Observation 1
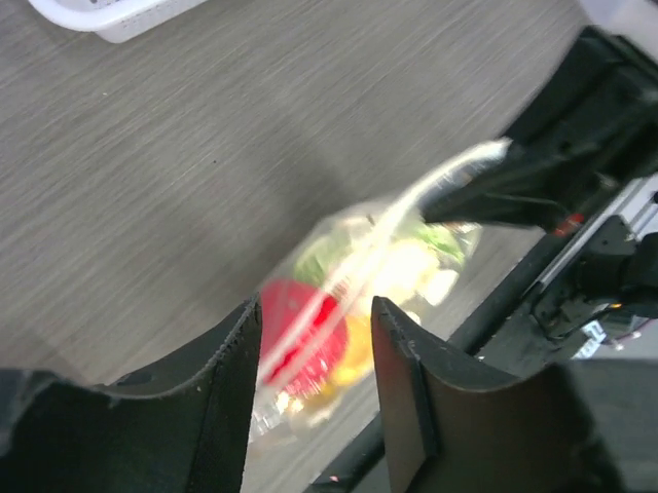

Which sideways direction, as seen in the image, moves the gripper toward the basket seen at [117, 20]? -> left
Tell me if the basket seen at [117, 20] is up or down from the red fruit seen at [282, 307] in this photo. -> up
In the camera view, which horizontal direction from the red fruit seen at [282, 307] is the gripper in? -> right
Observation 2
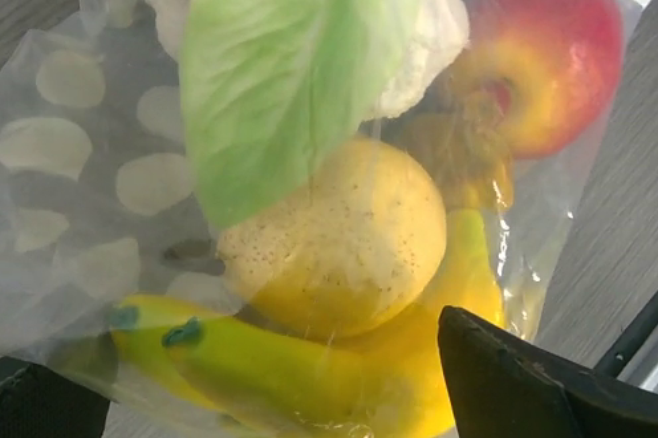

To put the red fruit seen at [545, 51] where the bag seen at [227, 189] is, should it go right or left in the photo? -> left
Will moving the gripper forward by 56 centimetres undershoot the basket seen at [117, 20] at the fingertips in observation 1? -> no
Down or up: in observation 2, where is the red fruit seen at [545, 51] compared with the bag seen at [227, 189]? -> up
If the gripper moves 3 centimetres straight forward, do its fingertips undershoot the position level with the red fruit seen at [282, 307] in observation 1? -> yes
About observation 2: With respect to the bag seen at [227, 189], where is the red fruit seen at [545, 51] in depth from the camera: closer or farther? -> farther
